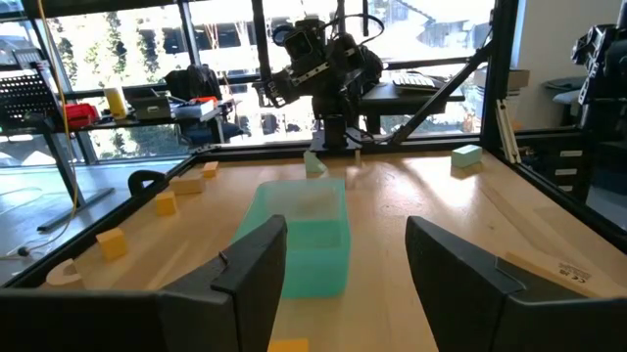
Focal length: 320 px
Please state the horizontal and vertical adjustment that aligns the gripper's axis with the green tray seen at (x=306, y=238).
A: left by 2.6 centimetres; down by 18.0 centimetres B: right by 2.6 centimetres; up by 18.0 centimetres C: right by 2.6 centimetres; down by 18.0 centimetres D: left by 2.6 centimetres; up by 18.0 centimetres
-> A
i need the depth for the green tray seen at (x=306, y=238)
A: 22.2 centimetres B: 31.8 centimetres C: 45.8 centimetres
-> C
